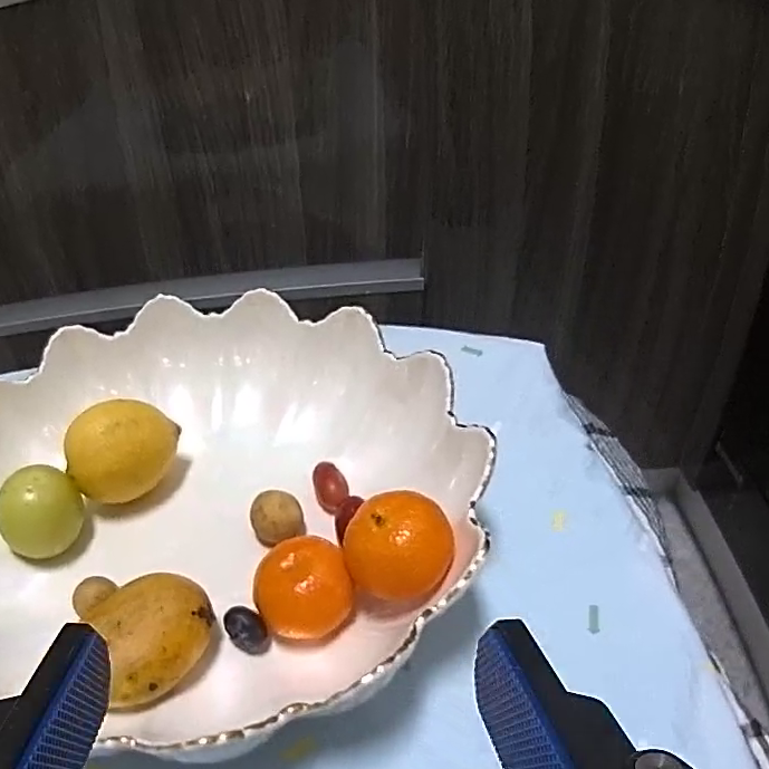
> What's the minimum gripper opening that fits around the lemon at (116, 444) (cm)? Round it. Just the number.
6
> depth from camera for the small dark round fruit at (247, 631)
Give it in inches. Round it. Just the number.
11
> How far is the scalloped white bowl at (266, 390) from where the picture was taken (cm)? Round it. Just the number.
40
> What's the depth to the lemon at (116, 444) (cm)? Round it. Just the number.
34
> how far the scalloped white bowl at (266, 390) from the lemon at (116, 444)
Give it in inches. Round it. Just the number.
4
